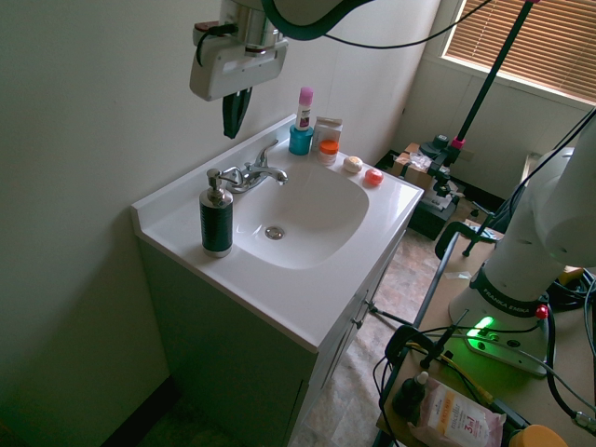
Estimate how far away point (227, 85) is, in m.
0.550
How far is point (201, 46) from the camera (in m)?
0.487
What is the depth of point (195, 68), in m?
0.516
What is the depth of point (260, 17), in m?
0.504
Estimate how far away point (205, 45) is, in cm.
48.8
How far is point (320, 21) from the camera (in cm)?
41.2
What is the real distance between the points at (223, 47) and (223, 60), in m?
0.018
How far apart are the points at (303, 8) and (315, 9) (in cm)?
1.3
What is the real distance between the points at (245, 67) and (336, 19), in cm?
19.4
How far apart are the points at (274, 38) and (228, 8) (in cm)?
7.3
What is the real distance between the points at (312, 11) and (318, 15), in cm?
0.8
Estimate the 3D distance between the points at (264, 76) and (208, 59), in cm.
13.6
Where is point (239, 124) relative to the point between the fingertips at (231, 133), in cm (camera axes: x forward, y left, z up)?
-1.4, -1.8, 1.3
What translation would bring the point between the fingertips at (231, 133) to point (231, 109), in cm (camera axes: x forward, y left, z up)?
-4.7, -0.9, 2.9
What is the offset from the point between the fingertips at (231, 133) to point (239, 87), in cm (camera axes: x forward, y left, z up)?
-8.8, -2.9, 5.2
